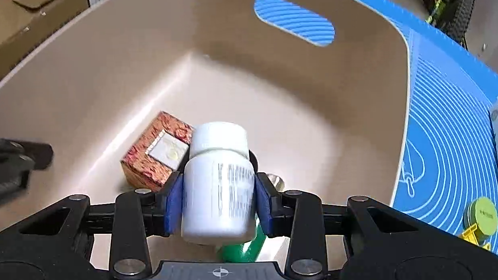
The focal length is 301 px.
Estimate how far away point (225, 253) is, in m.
0.191
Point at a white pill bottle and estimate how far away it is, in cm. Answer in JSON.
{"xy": [218, 191], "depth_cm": 11.9}
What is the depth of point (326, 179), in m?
0.246
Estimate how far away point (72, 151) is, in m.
0.217
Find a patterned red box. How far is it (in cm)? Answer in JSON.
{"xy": [152, 155], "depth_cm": 21.0}
